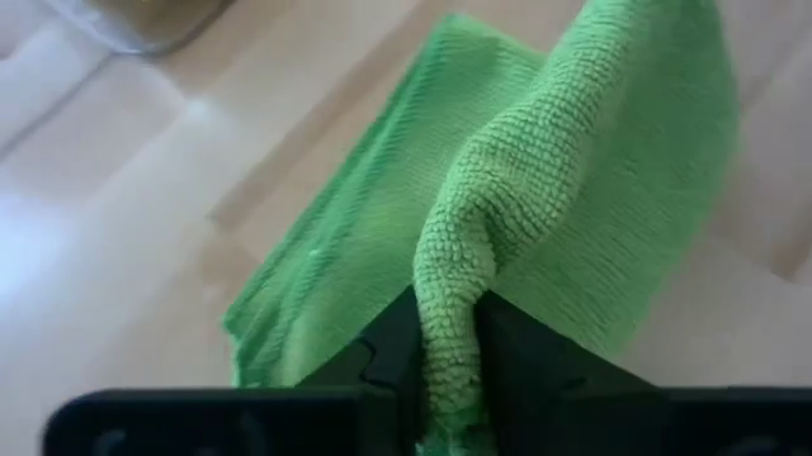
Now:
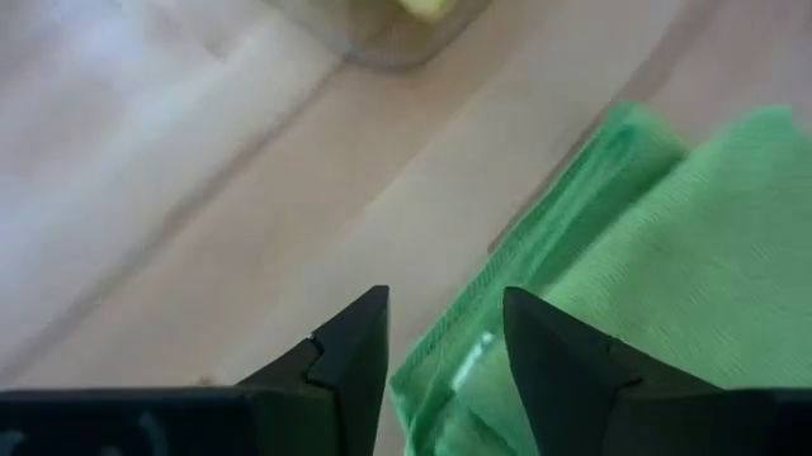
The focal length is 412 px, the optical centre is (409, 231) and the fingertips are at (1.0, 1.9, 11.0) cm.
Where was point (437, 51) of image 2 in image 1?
[195, 35]
